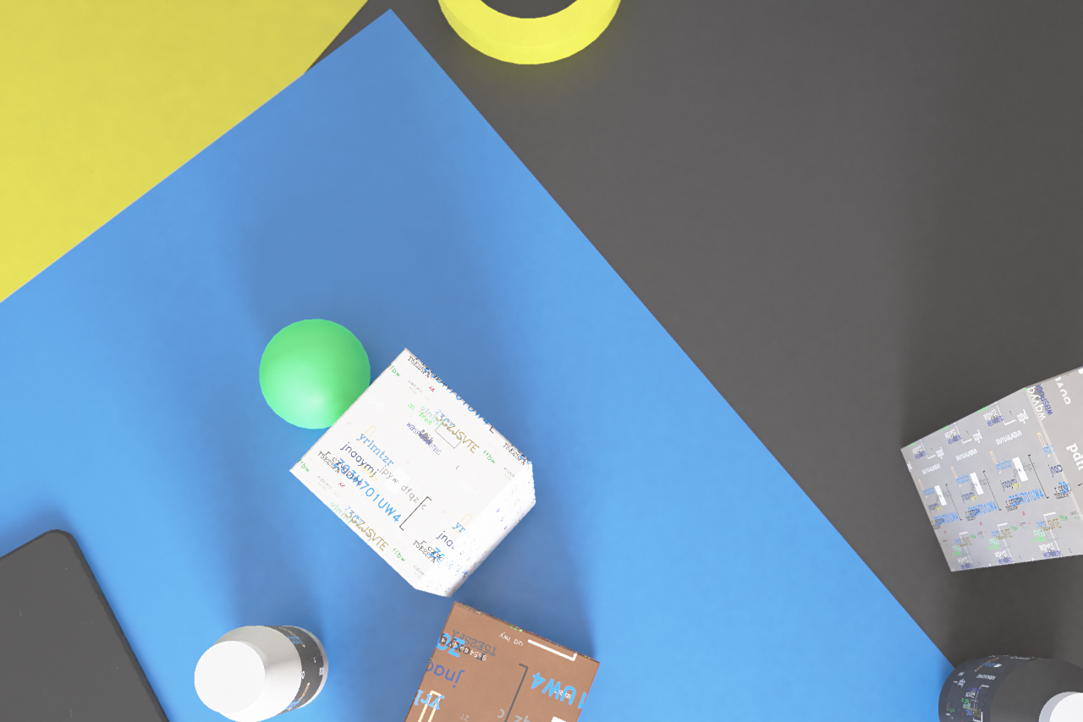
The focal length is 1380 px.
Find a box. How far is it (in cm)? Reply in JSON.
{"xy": [420, 477], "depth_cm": 54.0}
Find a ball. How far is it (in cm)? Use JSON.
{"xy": [313, 373], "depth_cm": 68.6}
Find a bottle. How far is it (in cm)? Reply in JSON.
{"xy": [261, 672], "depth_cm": 58.6}
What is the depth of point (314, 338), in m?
0.692
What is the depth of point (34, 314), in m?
0.750
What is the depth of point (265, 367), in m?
0.697
